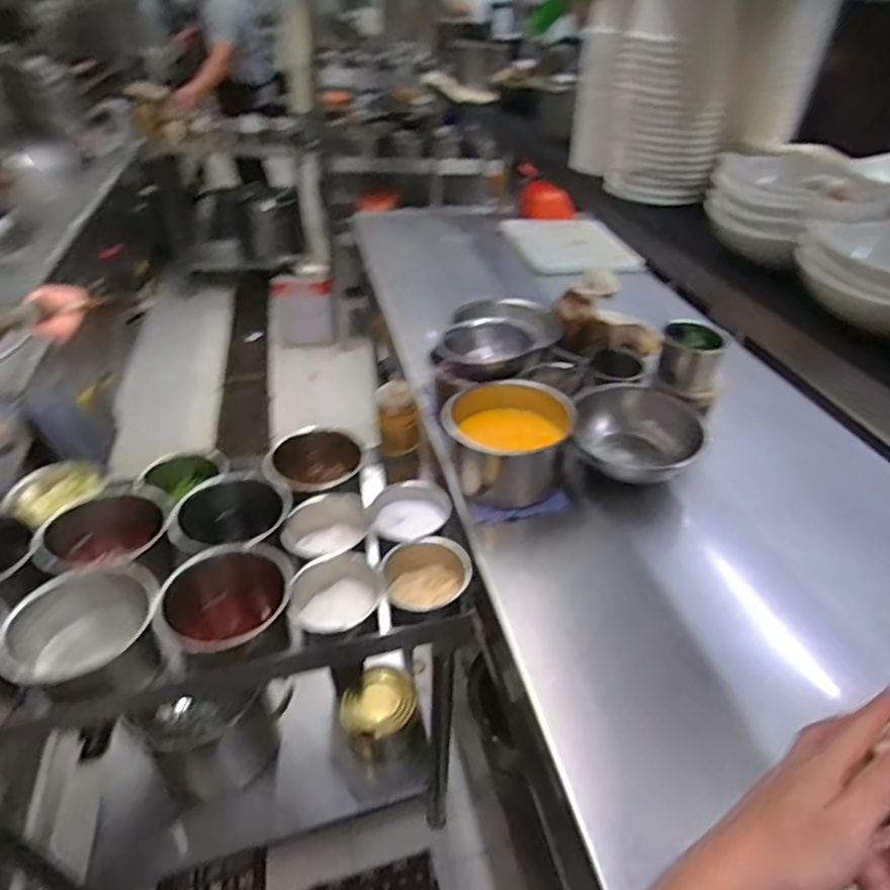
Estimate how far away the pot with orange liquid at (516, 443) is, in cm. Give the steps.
Edge pixels: (440, 421), (575, 421)
True span ≈ 21.6 cm
Apparent span = 575 − 440 = 135 px
Focal length ≈ 580 px
Distance from the camera = focal length × true span ÷ apparent span = 580 × 21.6 ÷ 135 = 92.8 cm
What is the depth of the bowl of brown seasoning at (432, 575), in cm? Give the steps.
Edge pixels: (381, 571), (473, 571)
True span ≈ 13.2 cm
Apparent span = 473 − 381 = 92 px
Distance from the camera = focal length × true span ÷ apparent span = 580 × 13.2 ÷ 92 = 83.2 cm
